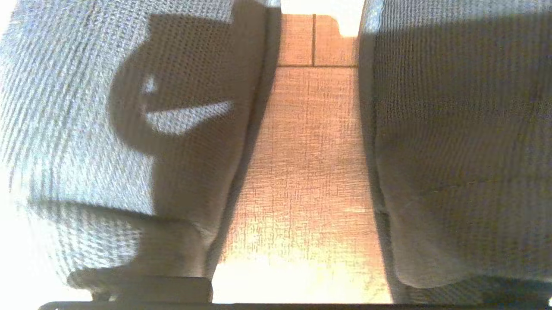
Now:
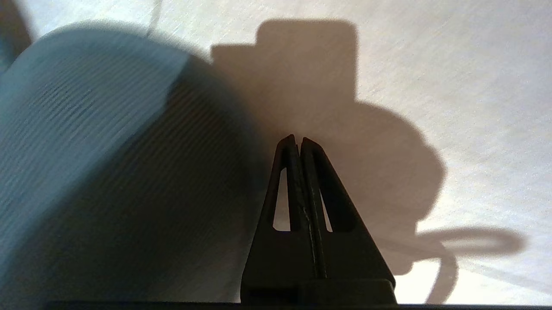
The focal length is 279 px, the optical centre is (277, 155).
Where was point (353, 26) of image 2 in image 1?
out of view
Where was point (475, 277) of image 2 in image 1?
out of view
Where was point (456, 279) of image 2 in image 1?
out of view
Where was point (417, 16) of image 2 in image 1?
out of view
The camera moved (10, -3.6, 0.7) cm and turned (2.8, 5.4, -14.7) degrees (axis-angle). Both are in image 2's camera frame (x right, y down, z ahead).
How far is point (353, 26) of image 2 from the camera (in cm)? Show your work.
Same point in image 1: out of view, so can't triangulate
Estimated depth ~ 10.8 cm
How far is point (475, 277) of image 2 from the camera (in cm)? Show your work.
Same point in image 1: out of view, so can't triangulate
Estimated depth ~ 12.9 cm
